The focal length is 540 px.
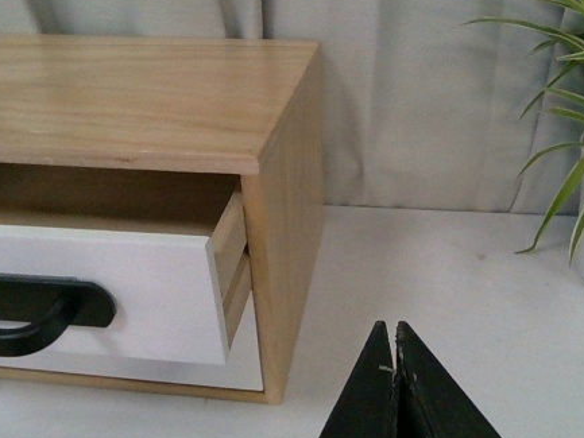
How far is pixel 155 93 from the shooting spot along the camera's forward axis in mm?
394

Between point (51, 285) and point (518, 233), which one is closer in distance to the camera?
point (51, 285)

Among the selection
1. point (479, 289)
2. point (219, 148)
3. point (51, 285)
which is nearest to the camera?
point (51, 285)

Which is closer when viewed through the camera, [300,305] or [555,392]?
[555,392]

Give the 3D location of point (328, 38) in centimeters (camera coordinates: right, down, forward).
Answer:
(3.6, -17.7, 52.2)

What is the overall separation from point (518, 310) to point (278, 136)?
0.957ft

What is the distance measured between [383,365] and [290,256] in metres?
0.324

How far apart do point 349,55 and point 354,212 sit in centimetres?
18.7

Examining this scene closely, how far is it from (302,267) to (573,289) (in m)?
0.265

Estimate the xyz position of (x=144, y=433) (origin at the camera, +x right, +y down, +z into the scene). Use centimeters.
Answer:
(-10.5, 15.5, 39.6)

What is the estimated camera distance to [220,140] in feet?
1.033

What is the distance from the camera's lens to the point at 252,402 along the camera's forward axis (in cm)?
41.0

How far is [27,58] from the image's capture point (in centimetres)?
48.9

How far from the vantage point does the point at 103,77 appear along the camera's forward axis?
1.420ft

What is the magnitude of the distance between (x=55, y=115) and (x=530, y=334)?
1.354 ft

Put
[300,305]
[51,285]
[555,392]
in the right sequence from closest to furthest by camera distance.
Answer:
1. [51,285]
2. [555,392]
3. [300,305]

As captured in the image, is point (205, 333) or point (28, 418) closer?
point (205, 333)

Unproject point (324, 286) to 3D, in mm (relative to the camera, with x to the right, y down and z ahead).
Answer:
(32, 66, 525)

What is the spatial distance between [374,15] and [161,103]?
9.42 inches

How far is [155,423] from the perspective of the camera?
40.1cm

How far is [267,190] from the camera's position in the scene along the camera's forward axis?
31.8cm

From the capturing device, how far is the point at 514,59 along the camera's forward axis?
51.1 centimetres

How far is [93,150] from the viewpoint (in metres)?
0.311
